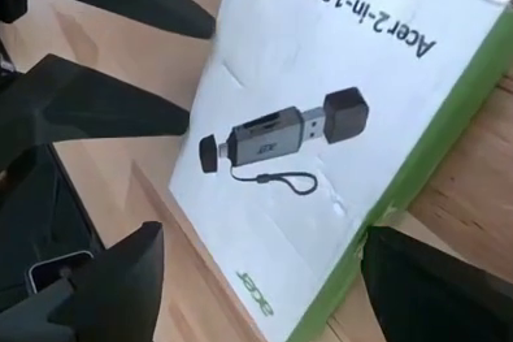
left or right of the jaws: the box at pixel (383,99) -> right
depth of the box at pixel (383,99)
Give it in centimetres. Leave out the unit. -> 9.7
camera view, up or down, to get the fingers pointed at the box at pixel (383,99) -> up
